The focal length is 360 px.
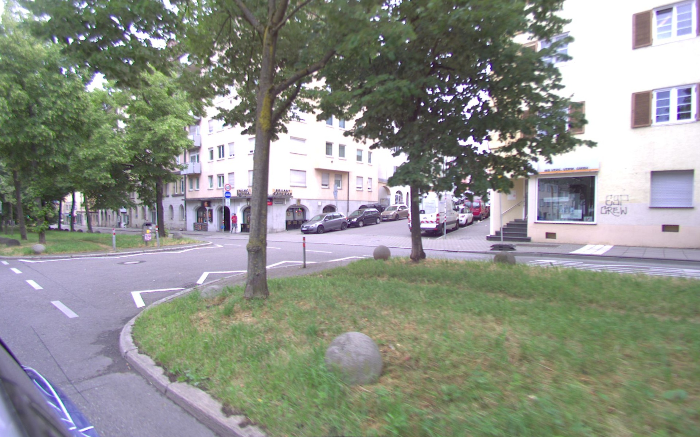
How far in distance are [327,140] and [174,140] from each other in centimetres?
1780

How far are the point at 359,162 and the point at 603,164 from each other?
24532mm

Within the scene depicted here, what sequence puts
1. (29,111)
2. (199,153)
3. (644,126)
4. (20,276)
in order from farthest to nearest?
(199,153) → (29,111) → (644,126) → (20,276)

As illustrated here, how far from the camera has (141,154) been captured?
19630 mm

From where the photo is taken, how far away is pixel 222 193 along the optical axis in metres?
30.7

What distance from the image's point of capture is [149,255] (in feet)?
35.5

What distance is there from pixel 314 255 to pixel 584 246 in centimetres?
1046

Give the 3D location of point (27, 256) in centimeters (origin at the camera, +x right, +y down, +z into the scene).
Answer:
(-868, 105, 997)

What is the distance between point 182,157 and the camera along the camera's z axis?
18.2 metres

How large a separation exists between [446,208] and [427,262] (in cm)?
1600

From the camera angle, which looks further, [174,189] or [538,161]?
[174,189]

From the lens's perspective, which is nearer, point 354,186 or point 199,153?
point 354,186

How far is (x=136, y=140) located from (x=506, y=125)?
17.2 meters

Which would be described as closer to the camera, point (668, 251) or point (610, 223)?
point (668, 251)

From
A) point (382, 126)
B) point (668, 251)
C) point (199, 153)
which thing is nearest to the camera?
point (382, 126)

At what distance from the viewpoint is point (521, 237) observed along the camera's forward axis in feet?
54.7

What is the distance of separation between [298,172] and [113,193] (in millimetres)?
15882

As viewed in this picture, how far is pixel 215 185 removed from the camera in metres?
36.3

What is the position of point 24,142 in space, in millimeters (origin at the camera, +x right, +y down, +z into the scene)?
(-14364, -3241, 16327)

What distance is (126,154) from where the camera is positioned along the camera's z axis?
18859 mm

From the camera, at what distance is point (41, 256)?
32.7 ft

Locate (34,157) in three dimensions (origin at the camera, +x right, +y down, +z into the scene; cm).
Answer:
(-1349, -253, 1581)

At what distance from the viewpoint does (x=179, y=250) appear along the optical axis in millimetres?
11527
